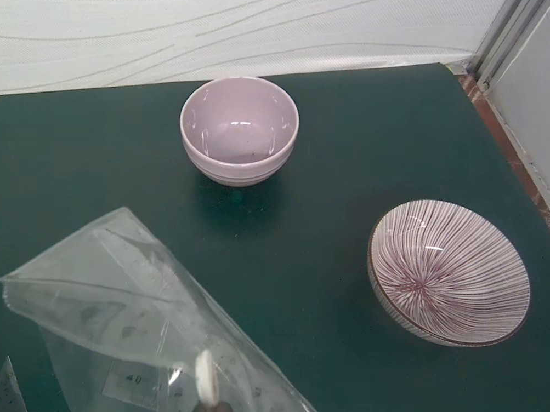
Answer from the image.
extra depth of the surface at column 434, row 138 over the surface at column 492, row 297: 15.0 cm.
larger camera distance the surface at column 218, row 248 or the surface at column 237, row 48: The surface at column 237, row 48.
sensor-to-surface at column 18, row 187 distance: 36.6 cm.
measured distance the surface at column 434, row 138 to the surface at column 18, row 187: 48.0 cm.
